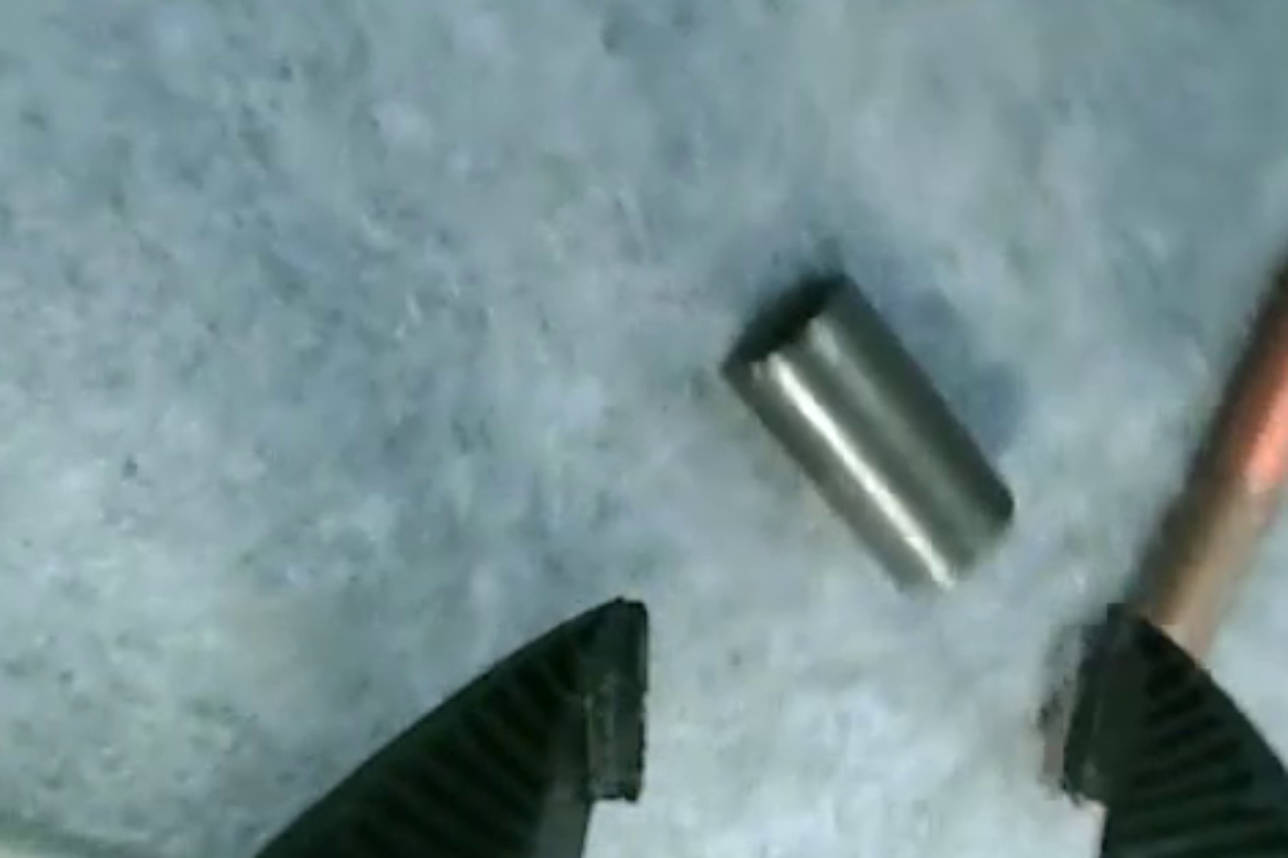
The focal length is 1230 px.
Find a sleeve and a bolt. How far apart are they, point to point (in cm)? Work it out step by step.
Sleeve: pixel (875, 431), depth ≈ 13.4 cm
Bolt: pixel (1256, 448), depth ≈ 14.0 cm
Gap in the image plane ≈ 4.3 cm
Depth gap = 14.0 - 13.4 = 0.6 cm
Distance = √(gap in the image plane² + depth gap²) = √(4.3² + 0.6²) = 4.3 cm
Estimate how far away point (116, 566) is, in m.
0.16
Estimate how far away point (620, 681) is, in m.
0.11
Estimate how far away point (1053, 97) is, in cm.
13.3
